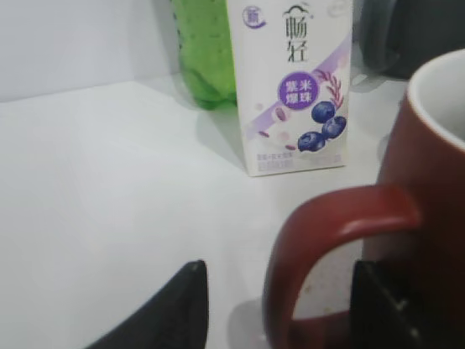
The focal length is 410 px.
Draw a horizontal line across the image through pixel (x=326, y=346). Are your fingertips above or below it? Above
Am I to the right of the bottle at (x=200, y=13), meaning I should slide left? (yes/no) Yes
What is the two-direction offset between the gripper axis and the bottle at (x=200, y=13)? Left by 4.6 cm, up by 8.0 cm
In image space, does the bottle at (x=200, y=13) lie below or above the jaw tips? Above
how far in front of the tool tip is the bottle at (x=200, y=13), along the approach 17.4 cm
